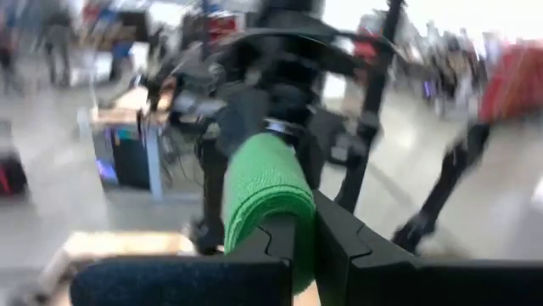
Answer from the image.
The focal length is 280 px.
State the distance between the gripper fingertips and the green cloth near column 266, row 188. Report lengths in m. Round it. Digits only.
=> 0.03
